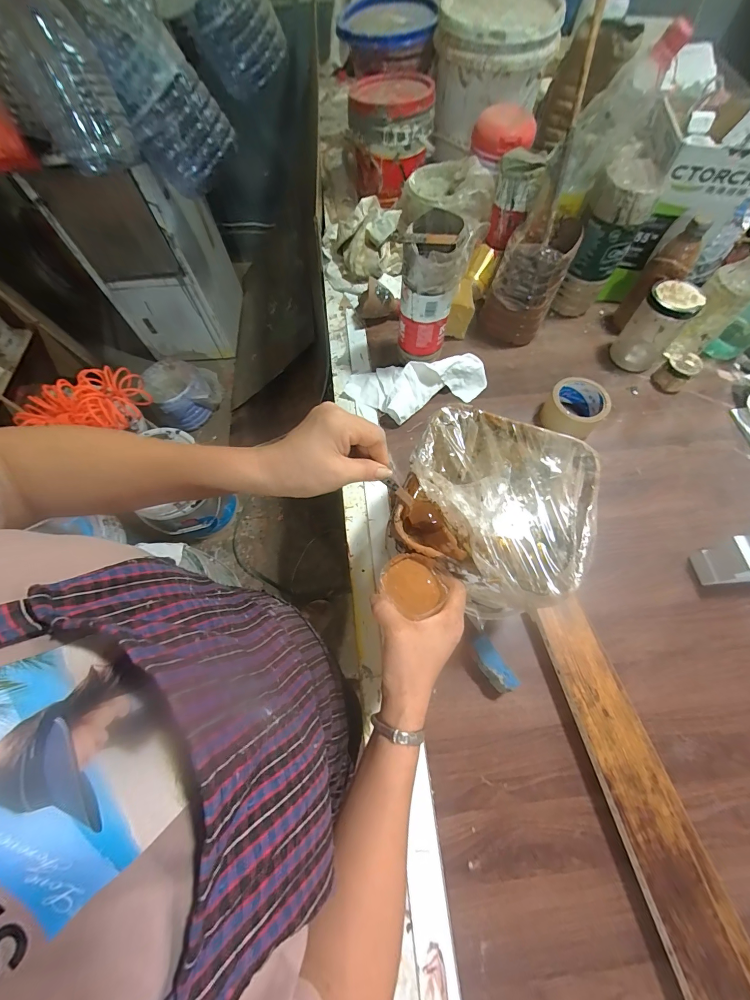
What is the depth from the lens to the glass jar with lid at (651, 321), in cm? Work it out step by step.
Edge pixels: (689, 283), (619, 368)
Physical size across the line of sight ≈ 20.5 cm
Size in the image = sqrt((689 - 619)^2 + (368 - 283)^2) = 110 px
Focal length ≈ 350 px
Depth = focal length * physical size / size in the image = 350 * 20.5 / 110 = 65.2 cm
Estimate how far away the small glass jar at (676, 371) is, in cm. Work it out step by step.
Edge pixels: (657, 391), (695, 353)
Physical size across the line of sight ≈ 9.9 cm
Size in the image = sqrt((695 - 657)^2 + (391 - 353)^2) = 54 px
Depth = focal length * physical size / size in the image = 350 * 9.9 / 54 = 64.2 cm
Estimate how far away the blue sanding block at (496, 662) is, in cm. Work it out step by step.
Edge pixels: (474, 636), (511, 691)
Physical size across the line of sight ≈ 8.8 cm
Size in the image = sqrt((511 - 474)^2 + (691 - 636)^2) = 66 px
Depth = focal length * physical size / size in the image = 350 * 8.8 / 66 = 46.7 cm
